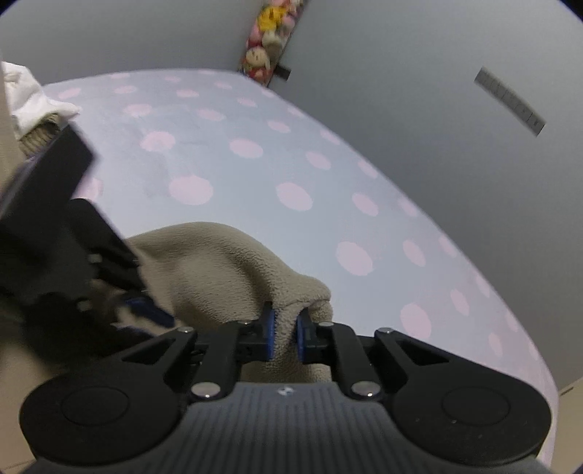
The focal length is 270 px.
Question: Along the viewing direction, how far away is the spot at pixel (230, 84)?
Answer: 30.8 inches

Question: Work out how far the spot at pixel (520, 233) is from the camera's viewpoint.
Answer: 37.5 inches

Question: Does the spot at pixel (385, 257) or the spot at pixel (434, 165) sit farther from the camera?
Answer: the spot at pixel (434, 165)

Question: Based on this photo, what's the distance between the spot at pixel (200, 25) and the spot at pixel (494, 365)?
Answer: 78.5 inches

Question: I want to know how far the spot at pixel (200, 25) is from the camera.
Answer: 45.4 inches

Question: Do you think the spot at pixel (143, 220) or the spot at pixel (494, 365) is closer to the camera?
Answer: the spot at pixel (143, 220)

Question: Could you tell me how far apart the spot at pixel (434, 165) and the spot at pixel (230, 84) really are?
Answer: 39.9 inches

